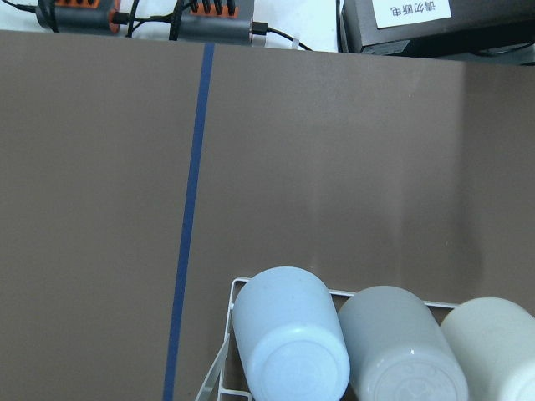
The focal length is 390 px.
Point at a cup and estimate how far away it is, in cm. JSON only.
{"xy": [292, 350], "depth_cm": 21.1}
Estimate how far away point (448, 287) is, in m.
0.36
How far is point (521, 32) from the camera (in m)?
0.43
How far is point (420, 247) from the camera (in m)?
0.37
